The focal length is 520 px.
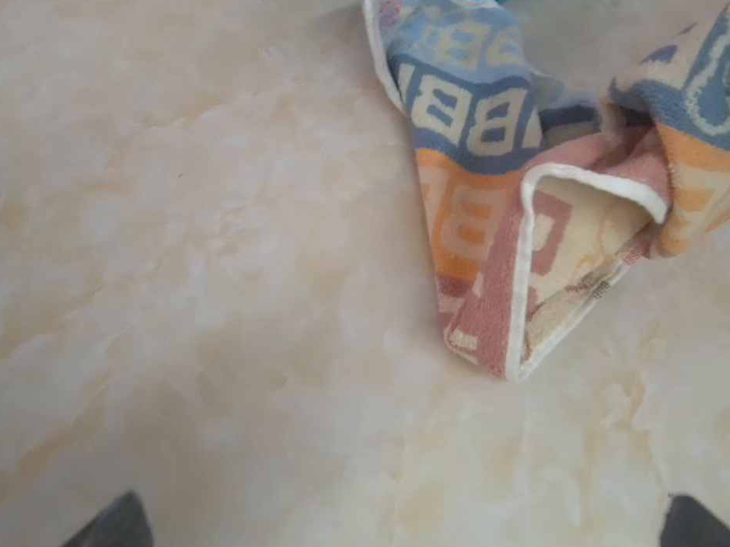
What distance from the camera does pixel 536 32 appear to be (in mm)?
368

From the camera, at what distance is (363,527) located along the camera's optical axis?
0.237 metres

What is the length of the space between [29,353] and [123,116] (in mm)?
130

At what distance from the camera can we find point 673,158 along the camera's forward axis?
0.187 meters

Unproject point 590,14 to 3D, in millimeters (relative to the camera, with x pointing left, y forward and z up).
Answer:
(-177, 383, 190)

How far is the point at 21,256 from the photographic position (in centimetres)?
26.8

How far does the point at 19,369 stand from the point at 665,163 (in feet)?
0.941

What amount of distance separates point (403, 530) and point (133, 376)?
138mm

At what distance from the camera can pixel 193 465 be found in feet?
0.788

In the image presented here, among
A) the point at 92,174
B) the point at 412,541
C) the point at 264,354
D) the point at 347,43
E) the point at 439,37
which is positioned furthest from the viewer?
the point at 347,43

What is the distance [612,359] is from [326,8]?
280mm

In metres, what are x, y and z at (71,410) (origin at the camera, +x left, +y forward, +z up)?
(0.127, 0.244, -0.055)

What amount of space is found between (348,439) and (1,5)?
0.322 metres

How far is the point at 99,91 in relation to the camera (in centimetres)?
30.9

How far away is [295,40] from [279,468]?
245mm

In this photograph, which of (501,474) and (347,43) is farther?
(347,43)

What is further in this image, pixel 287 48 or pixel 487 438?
pixel 287 48

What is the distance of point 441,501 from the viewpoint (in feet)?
0.799

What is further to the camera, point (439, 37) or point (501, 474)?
point (439, 37)

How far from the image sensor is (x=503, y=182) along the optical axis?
0.909 ft

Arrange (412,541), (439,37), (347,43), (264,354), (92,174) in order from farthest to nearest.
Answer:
1. (347,43)
2. (439,37)
3. (92,174)
4. (264,354)
5. (412,541)

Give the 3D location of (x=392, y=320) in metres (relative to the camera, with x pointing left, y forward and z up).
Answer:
(-0.015, 0.273, -0.022)

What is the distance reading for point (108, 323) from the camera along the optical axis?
10.23 inches
